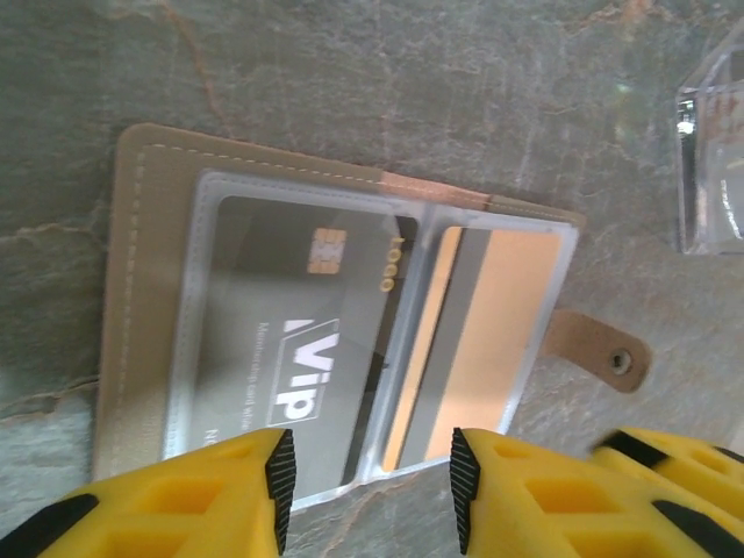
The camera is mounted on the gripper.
Please find the distance between the dark grey credit card at [306, 278] and the gripper's fingertips. Roughly is fine. 0.04m
